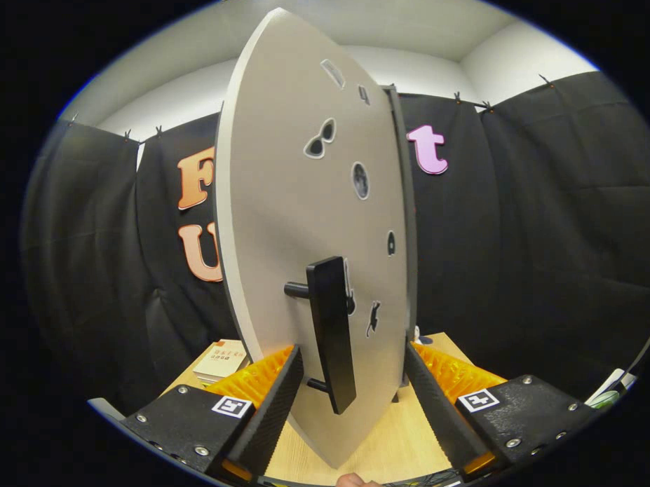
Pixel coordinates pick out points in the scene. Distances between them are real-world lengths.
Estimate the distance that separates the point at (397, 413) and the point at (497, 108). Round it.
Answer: About 157 centimetres
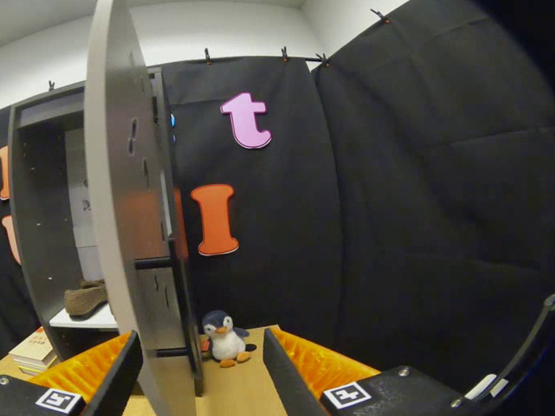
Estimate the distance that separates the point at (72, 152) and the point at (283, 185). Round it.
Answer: About 79 centimetres
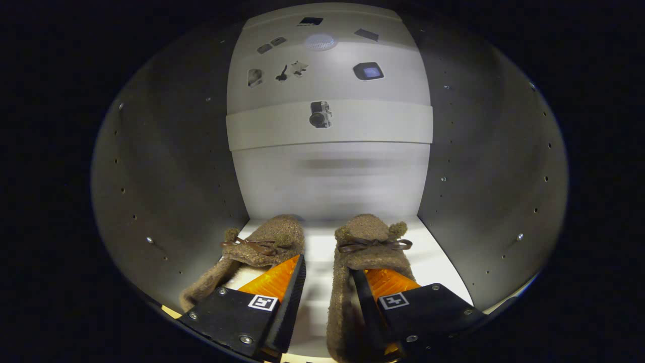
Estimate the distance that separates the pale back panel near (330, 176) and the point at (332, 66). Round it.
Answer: About 20 centimetres
